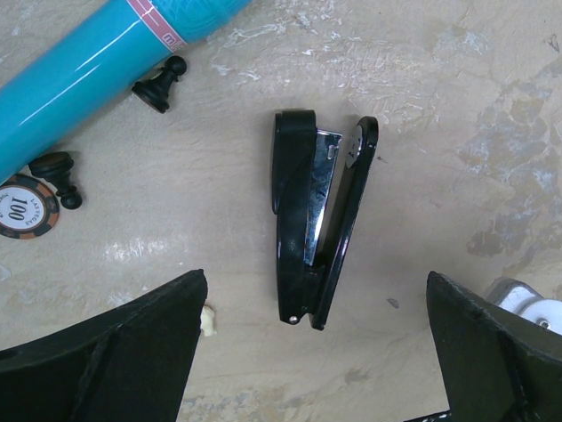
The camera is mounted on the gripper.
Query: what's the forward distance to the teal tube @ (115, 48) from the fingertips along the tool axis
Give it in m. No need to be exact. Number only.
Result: 0.10
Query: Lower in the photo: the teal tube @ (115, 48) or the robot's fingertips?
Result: the robot's fingertips
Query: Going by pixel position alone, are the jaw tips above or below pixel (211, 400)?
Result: above
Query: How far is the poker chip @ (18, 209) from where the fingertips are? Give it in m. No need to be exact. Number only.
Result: 0.20
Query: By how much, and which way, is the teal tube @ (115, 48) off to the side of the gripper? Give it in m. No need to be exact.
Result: 0.10 to the left
